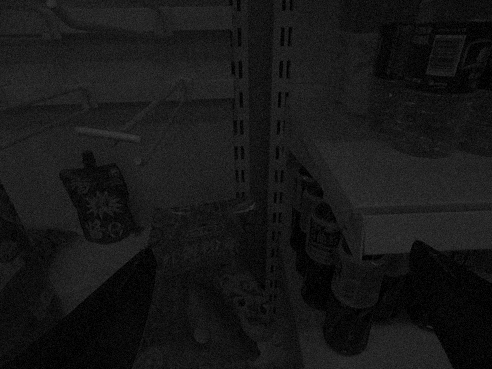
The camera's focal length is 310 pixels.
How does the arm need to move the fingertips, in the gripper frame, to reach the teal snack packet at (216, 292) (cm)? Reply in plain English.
That's 5.6 centimetres to the left, 24.8 centimetres down and 20.7 centimetres forward.
